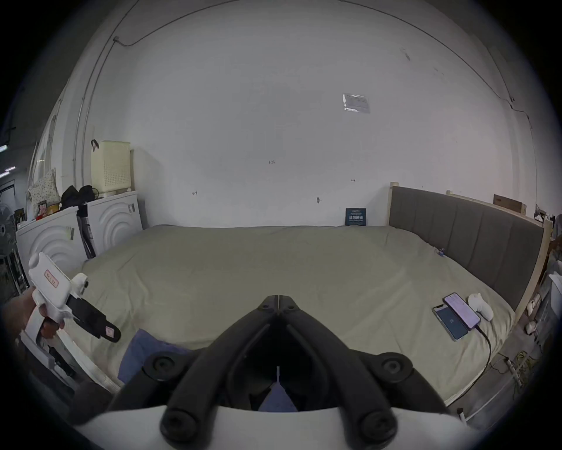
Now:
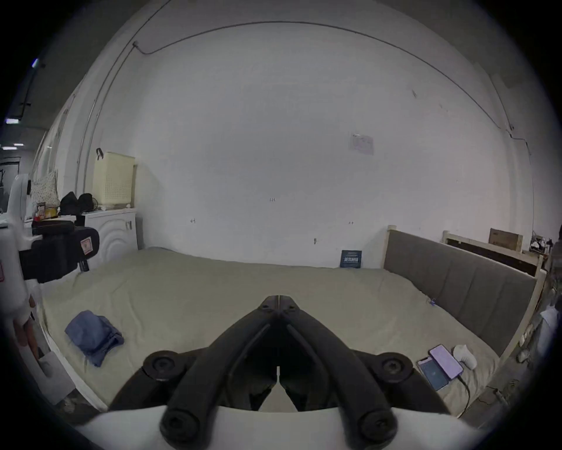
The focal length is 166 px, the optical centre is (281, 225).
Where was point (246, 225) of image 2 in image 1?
[247, 190]
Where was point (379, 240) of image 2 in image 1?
[382, 197]
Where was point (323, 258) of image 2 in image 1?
[327, 216]
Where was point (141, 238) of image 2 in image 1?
[145, 218]
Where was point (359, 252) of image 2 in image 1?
[363, 210]
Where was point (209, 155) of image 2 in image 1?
[205, 127]
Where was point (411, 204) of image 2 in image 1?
[412, 163]
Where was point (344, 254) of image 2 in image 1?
[348, 212]
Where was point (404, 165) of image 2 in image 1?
[402, 124]
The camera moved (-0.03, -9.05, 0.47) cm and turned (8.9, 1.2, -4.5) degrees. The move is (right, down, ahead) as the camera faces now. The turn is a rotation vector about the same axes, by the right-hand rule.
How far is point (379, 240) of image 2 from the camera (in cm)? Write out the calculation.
In image 1: (382, 197)
Lens distortion: too large to triangulate
Depth by eye ≈ 119.3 cm
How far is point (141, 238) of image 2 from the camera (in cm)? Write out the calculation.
In image 1: (145, 218)
Lens distortion: too large to triangulate
Depth by eye ≈ 126.6 cm
